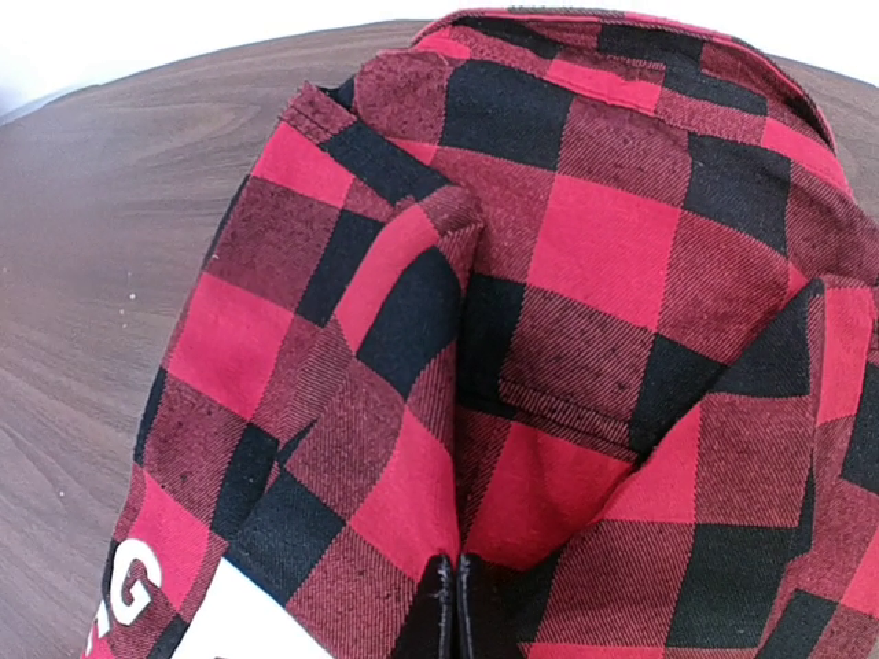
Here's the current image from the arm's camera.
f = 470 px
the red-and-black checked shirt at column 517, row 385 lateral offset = right 1.8cm
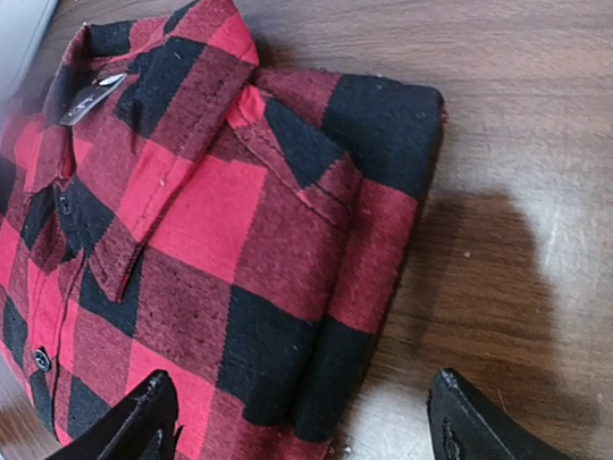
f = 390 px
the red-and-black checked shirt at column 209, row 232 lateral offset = left 3.0cm
